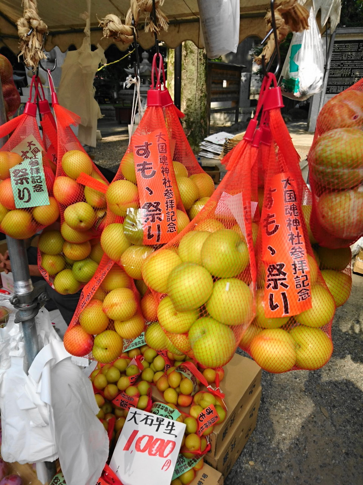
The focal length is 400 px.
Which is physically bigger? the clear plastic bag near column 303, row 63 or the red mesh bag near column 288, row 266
The red mesh bag.

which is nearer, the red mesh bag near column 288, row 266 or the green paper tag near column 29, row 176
The red mesh bag.

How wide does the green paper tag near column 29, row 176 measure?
5.3 cm.

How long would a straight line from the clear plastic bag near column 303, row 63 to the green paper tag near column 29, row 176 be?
86.0 cm.

